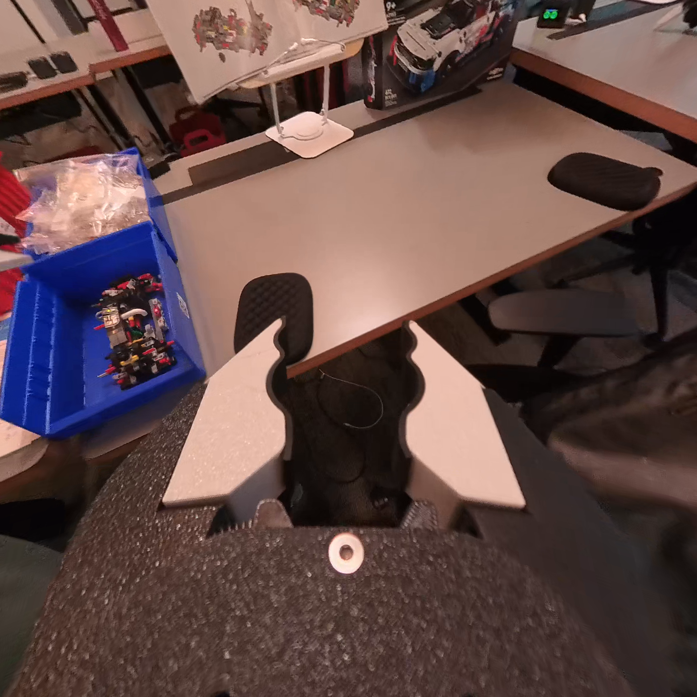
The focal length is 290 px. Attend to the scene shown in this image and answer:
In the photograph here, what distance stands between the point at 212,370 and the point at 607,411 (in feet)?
1.850

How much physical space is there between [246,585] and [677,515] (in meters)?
0.474

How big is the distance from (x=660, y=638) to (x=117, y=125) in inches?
106.71

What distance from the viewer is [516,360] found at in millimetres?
1203

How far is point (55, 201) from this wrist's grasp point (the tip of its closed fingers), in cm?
71.7

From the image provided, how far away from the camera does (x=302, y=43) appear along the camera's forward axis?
0.630m

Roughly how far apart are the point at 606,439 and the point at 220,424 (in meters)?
0.481

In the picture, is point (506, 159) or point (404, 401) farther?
point (404, 401)

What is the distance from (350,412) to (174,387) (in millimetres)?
794

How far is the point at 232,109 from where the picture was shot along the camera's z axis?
2.300m

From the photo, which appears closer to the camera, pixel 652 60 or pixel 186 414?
pixel 186 414

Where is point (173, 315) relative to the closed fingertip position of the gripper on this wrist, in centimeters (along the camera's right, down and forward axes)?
(-23.9, -3.1, 24.8)

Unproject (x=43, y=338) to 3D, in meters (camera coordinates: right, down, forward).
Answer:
(-0.460, -0.014, 0.441)

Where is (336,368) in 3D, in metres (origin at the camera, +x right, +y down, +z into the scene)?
(-0.051, 0.085, 1.263)

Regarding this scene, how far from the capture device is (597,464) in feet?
1.221

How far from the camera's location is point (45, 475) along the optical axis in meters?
0.388

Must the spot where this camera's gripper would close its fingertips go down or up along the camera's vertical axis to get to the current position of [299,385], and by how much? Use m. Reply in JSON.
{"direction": "down", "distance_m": 0.170}

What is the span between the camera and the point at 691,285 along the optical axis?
4.266 feet

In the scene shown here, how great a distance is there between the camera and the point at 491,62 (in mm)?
824

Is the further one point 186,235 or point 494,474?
point 186,235

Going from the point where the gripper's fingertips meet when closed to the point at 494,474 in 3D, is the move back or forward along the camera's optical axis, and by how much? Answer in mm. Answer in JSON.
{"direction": "back", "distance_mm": 86}

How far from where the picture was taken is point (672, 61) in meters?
0.696

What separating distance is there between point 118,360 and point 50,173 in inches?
17.92

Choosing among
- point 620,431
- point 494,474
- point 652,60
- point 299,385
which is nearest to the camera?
point 494,474

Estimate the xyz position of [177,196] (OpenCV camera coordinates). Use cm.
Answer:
(-42.1, -37.4, 71.9)

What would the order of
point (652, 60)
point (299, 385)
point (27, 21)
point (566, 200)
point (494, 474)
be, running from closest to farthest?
point (494, 474) → point (566, 200) → point (652, 60) → point (299, 385) → point (27, 21)

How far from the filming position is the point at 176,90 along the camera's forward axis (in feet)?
9.002
